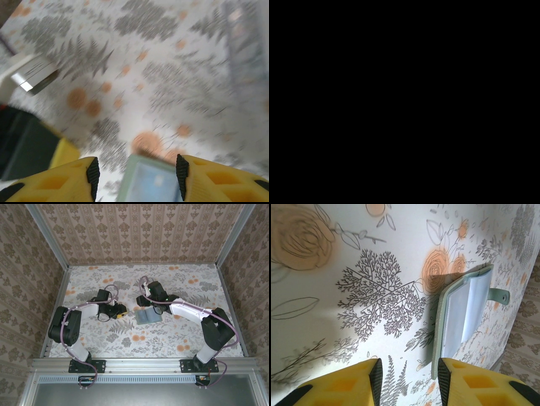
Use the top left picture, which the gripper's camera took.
Would the gripper have to move left or right to meet the silvery stand @ (31,76)?
Should be left.
What vertical jog, in the gripper's frame, puts the fingertips in line with the silvery stand @ (31,76)?
You need 22 millimeters up.
Forward distance along the approach axis, fingertips to the silvery stand @ (31,76)?
99 millimeters along the approach axis.
